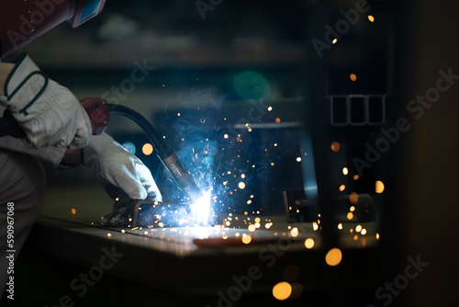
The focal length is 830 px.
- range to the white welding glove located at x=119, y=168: 1.53 metres
